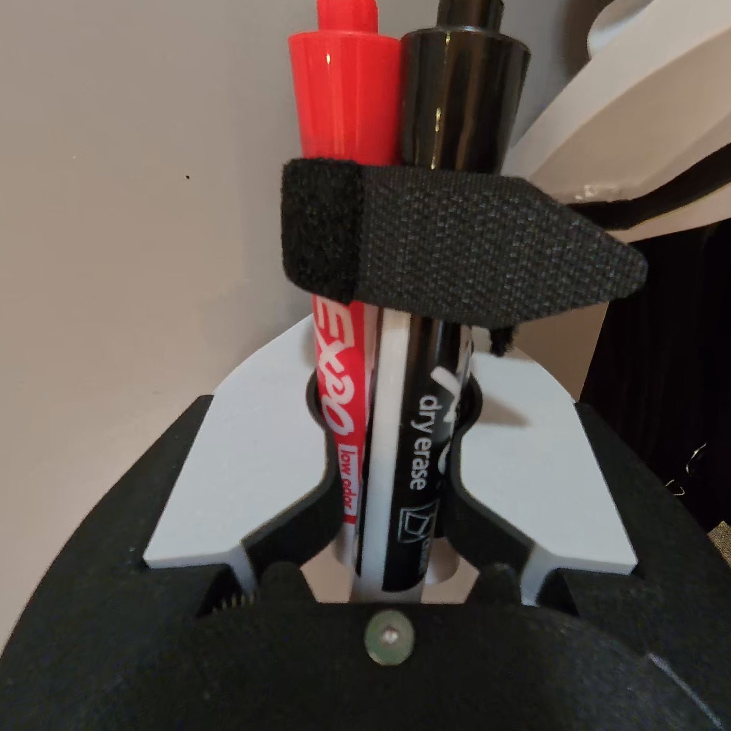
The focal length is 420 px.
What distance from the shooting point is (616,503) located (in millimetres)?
68

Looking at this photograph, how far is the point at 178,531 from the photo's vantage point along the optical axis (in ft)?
0.228

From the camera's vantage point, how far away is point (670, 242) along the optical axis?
208mm

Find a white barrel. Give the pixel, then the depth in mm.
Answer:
(382,421), 76 mm

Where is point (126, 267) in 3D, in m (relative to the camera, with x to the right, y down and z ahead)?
(-0.072, -0.030, 0.133)

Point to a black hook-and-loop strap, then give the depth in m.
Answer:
(438, 244), 0.056 m

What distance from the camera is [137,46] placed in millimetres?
112

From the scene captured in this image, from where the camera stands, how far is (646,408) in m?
0.243

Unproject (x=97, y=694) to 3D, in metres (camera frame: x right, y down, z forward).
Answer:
(-0.029, 0.036, 0.049)

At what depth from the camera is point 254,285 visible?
139 mm

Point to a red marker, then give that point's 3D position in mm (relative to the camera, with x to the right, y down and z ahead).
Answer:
(341,94), at (-3, -40, 60)

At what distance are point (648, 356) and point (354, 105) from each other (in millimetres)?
242

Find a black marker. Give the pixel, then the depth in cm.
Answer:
(465, 94), 5.4 cm

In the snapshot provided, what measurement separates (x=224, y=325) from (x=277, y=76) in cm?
7.6

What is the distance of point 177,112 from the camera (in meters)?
0.119

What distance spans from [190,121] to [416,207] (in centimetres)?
9.8

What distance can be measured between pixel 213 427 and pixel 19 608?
0.155m

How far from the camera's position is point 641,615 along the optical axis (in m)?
0.054
